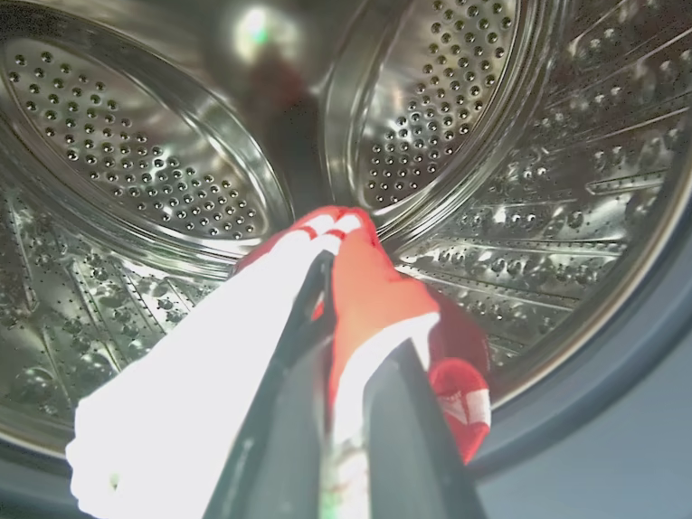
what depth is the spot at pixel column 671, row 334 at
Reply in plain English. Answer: In this image, the depth of the spot at pixel column 671, row 334 is roughly 17.5cm.
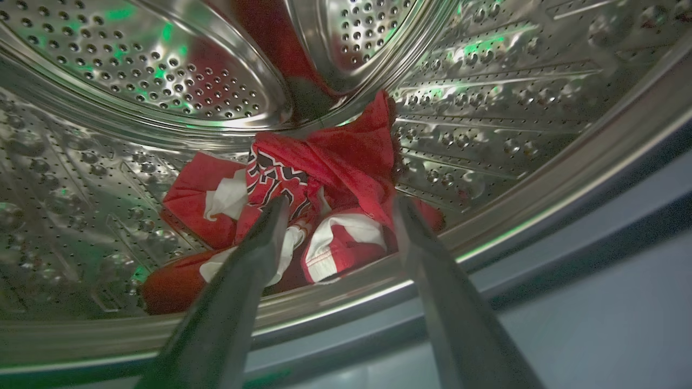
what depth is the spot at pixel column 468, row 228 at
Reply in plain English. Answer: In this image, the depth of the spot at pixel column 468, row 228 is roughly 17.3cm.
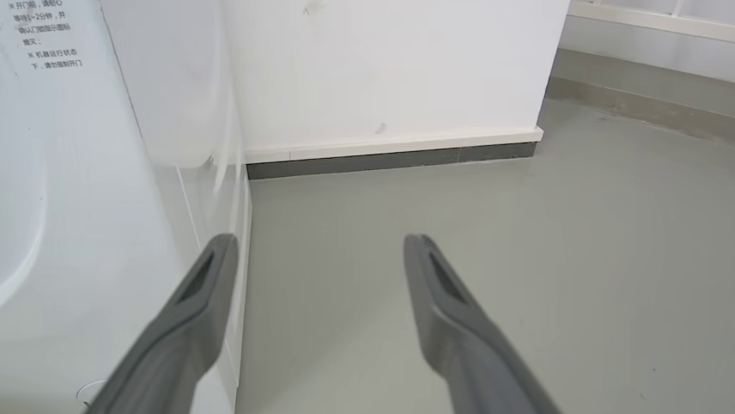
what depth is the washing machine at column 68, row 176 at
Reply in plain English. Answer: In this image, the depth of the washing machine at column 68, row 176 is roughly 27.7cm.
